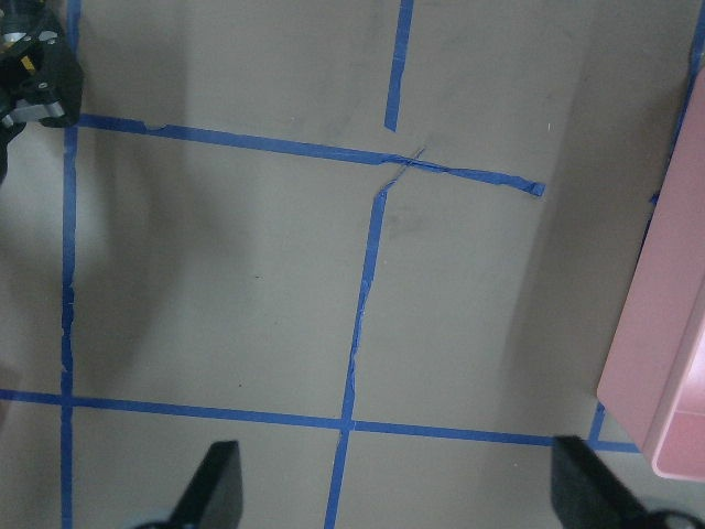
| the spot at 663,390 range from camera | 0.374 m |
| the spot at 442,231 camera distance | 0.425 m |
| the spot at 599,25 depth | 0.396 m |
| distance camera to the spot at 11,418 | 0.436 m |
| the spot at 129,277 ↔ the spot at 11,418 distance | 0.166 m |
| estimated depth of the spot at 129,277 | 0.416 m |
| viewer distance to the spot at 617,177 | 0.424 m |
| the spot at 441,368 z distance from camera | 0.452 m |
